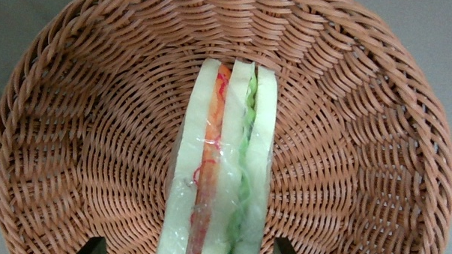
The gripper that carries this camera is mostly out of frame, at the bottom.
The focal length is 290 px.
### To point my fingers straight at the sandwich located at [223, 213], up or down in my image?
Shift up, then it points at the sandwich located at [223, 213].

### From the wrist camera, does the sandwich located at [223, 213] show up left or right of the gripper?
That's right.

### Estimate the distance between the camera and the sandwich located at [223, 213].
Its depth is about 0.139 metres.

